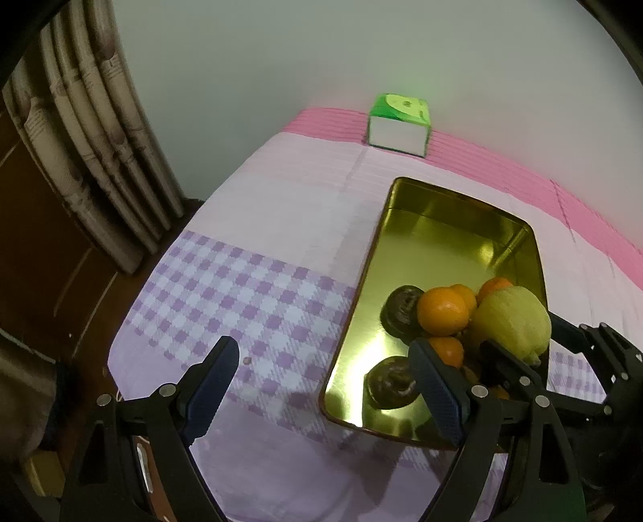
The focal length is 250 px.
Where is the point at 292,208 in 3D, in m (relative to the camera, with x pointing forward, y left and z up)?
(0.277, 0.034, 0.073)

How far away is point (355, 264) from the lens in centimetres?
23.3

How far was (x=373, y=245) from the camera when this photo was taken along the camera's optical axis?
186 mm

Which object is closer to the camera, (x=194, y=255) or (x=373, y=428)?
(x=373, y=428)

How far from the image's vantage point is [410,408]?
164 millimetres

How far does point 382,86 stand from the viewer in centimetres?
35.8

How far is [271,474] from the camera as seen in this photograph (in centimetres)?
13.9

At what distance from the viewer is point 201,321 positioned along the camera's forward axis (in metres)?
0.21

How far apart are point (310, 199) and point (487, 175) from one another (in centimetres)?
29.7

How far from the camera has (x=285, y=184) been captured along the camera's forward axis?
0.30 meters

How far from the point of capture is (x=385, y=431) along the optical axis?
156 mm

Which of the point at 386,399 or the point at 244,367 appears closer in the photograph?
the point at 386,399

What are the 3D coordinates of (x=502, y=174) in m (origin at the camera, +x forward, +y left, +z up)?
(0.321, -0.317, 0.171)

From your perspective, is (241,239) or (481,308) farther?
(241,239)

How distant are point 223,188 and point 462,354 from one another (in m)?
0.33

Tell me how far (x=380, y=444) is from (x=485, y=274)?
196 mm

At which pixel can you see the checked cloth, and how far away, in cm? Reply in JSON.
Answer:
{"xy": [249, 289], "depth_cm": 22.3}

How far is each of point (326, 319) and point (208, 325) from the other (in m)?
0.11
